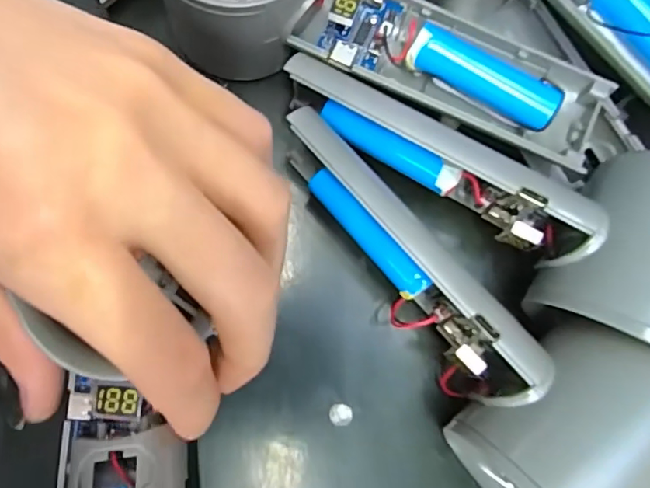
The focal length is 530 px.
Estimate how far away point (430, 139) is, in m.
0.166
